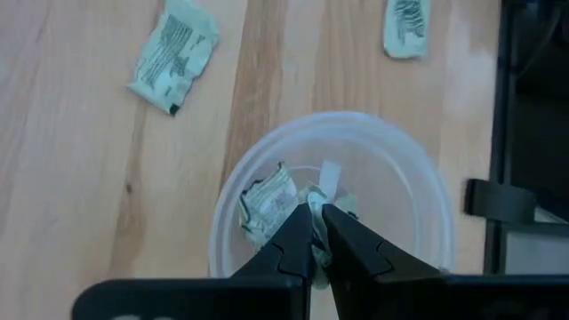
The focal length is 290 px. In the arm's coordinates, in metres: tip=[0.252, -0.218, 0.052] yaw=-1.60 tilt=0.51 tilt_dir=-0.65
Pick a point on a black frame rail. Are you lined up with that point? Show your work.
Black frame rail: at (501, 133)
Where the gripper would land: (276, 203)
Gap right in the image ~ 0.167 m
Gap up in the image ~ 0.046 m
Image right, in the arm's axes = (cos(yaw), sin(yaw)) = (cos(-1.60), sin(-1.60)) = (-0.029, -1.000)
Image up, in the arm's axes = (-sin(yaw), cos(yaw)) = (1.000, -0.029)
Move = gap right * image right + gap up * image up = 0.167 * (-0.029, -1.000) + 0.046 * (1.000, -0.029) = (0.041, -0.168) m
New position = tip + move = (0.252, -0.218) + (0.041, -0.168) = (0.293, -0.386) m
Distance to move = sqrt(0.041**2 + (-0.168)**2) = 0.173 m
Lined up (within 0.02 m)? 0.173 >= 0.02, so no
